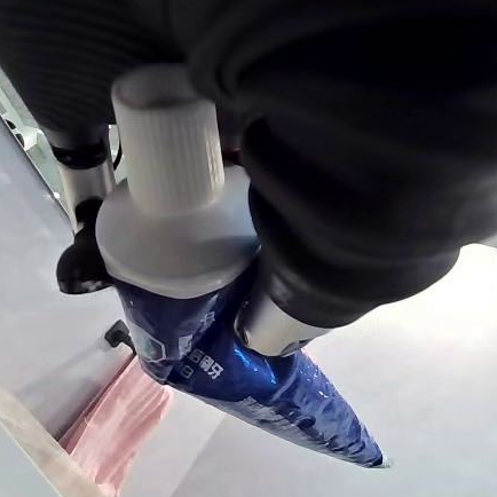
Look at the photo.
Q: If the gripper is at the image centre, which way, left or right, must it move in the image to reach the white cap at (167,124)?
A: left
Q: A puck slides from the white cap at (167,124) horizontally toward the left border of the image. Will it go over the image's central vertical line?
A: no
